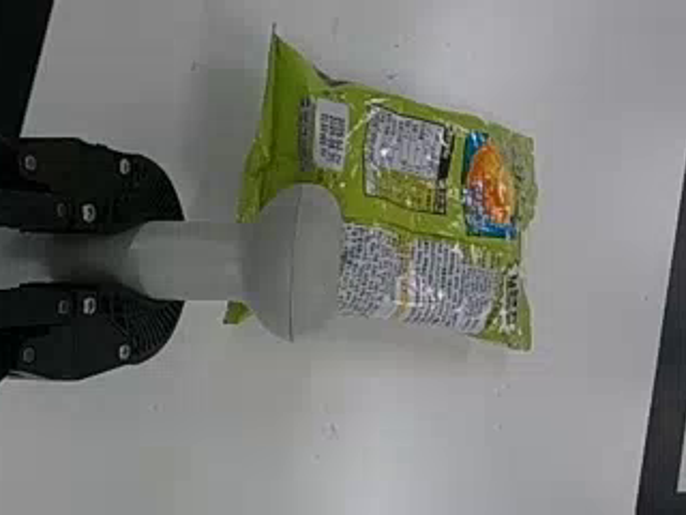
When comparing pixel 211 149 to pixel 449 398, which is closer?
pixel 211 149

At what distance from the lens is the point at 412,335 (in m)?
0.354

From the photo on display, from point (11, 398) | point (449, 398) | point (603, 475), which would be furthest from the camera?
point (603, 475)

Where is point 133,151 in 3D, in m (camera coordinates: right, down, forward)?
(-0.119, -0.060, 0.260)

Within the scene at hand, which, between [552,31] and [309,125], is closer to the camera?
[309,125]

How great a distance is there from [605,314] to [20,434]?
484 millimetres

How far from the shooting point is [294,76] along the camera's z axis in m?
0.265

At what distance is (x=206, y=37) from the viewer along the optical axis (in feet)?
0.911

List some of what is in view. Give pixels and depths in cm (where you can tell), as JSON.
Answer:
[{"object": "bag", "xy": [410, 204], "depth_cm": 28.3}, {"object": "scanner", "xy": [299, 265]}]

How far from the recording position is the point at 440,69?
36.3 centimetres

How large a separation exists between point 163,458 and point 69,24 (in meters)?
0.251

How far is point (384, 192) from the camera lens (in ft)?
0.897

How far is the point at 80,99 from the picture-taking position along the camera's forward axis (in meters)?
0.247

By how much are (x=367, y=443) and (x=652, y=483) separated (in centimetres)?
205.9

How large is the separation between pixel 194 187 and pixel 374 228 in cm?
11.0

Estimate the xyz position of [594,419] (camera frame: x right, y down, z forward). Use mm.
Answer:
(245, 158, 460)

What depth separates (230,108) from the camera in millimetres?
285

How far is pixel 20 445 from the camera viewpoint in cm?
23.8
